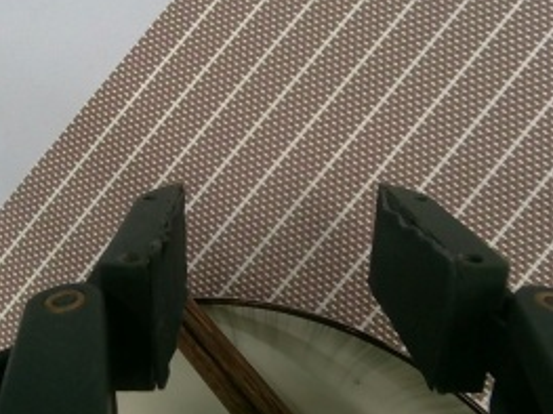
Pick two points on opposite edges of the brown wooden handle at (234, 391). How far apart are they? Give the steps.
Actual span ≈ 1.1 cm
Opposite edges: (221, 403), (256, 372)
Span in the image = √((256 - 221)² + (403 - 372)²) = 47 px
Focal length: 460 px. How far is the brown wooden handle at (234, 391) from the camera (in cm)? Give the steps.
Depth = focal length × actual span / span in the image = 460 × 1.1 / 47 = 10.8 cm
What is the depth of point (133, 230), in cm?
8.3
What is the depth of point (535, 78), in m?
0.136
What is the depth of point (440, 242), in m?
0.076
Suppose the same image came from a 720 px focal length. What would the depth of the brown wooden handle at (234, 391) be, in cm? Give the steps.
Depth = focal length × actual span / span in the image = 720 × 1.1 / 47 = 16.9 cm
